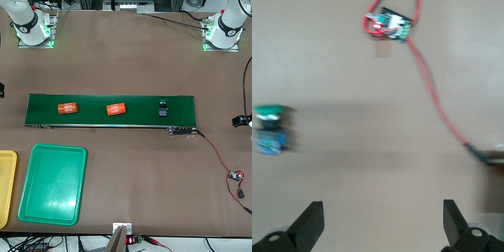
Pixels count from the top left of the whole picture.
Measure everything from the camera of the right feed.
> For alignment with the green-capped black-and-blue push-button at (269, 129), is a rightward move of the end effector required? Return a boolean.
False
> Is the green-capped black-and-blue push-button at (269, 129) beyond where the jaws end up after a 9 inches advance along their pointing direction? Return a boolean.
False
